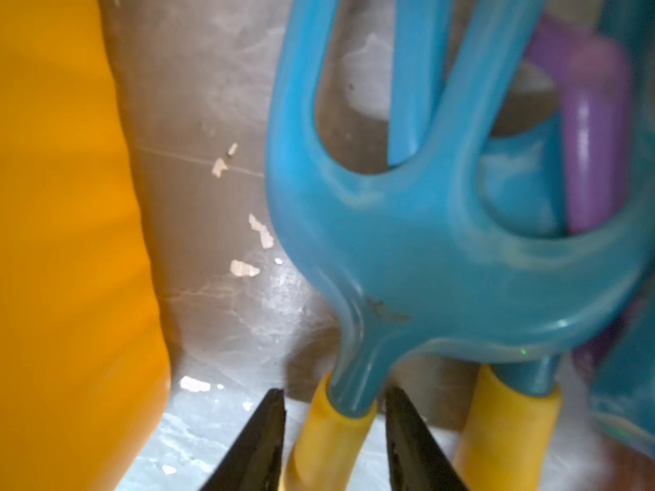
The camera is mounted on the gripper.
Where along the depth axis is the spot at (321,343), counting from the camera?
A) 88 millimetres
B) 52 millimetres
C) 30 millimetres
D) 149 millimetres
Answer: A
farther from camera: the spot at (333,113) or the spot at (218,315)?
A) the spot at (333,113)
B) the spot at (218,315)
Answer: B
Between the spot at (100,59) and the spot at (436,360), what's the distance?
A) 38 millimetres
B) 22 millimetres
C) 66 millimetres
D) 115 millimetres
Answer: D
